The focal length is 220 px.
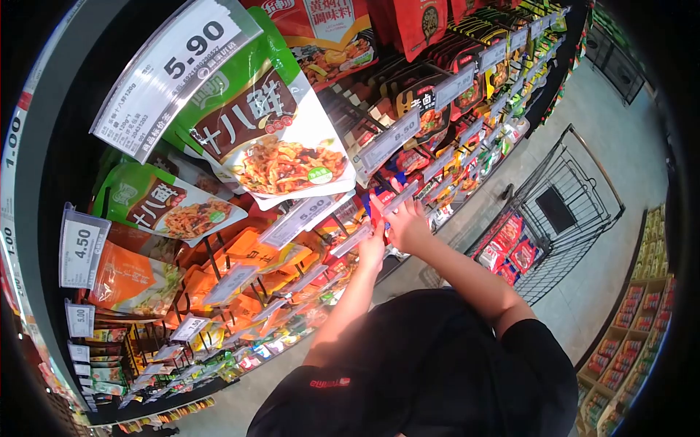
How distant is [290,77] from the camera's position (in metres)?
0.143

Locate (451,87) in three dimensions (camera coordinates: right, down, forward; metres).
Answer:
(0.151, -0.186, 0.237)

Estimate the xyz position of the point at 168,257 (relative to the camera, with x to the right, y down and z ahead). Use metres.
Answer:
(-0.319, 0.062, 0.320)

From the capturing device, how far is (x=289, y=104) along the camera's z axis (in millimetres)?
161

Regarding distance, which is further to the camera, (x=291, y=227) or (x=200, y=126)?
(x=291, y=227)

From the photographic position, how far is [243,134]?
181mm

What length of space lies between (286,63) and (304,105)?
4.0cm

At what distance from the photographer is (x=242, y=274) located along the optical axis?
28.6cm

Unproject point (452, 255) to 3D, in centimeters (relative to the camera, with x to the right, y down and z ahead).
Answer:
(21.6, 6.0, 39.2)

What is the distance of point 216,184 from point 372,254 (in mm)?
344

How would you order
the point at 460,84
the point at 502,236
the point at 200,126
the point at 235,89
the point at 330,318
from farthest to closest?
1. the point at 502,236
2. the point at 330,318
3. the point at 460,84
4. the point at 200,126
5. the point at 235,89

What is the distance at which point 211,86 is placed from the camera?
0.435 ft

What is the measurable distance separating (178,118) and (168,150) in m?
0.075

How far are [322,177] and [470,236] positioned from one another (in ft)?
4.706

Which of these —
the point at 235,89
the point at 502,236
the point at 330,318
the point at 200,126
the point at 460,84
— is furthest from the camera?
the point at 502,236

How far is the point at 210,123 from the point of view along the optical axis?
164mm

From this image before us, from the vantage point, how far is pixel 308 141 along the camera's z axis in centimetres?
18.8

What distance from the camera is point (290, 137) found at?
18.6 centimetres

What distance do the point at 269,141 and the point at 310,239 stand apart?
45.5 cm

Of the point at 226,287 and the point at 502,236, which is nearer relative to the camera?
the point at 226,287

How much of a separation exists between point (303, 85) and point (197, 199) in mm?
191

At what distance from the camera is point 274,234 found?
10.12 inches
